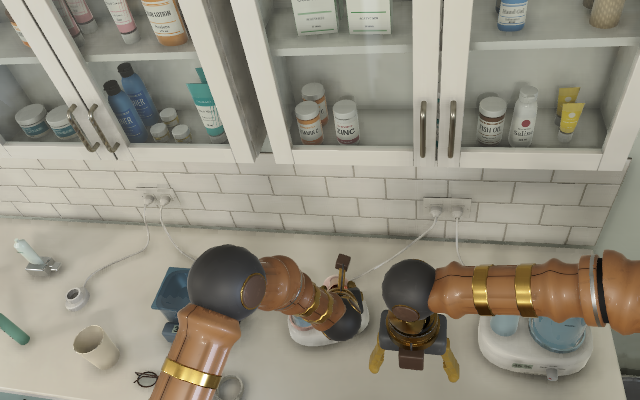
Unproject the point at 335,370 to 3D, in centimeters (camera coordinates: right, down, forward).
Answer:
(3.5, 38.9, 113.6)

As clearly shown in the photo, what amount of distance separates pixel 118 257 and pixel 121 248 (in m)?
0.03

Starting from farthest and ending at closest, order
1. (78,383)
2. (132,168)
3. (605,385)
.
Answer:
(132,168) → (78,383) → (605,385)

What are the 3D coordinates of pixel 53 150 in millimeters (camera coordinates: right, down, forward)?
(-592, -110, 1105)

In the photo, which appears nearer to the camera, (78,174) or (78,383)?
(78,383)

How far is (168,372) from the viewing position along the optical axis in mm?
543

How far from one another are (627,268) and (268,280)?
1.264ft

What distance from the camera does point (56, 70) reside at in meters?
0.93

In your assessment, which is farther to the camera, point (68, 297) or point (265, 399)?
point (68, 297)

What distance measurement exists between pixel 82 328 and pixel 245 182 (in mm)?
577

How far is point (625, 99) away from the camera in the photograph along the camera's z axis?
2.511 feet

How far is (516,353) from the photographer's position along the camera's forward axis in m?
1.03

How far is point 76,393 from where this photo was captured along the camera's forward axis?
1.19 m

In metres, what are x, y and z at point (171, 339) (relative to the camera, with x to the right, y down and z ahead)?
(-0.365, 0.343, 1.222)

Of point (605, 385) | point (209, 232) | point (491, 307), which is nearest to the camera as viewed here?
point (491, 307)

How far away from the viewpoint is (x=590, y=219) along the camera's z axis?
1.19 metres

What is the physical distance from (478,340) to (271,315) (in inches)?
19.66

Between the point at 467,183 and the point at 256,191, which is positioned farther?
the point at 256,191

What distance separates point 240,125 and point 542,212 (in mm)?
757

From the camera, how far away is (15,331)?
1.26 meters

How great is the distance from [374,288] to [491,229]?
0.34m

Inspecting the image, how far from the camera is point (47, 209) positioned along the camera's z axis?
1585mm

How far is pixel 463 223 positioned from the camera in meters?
1.28
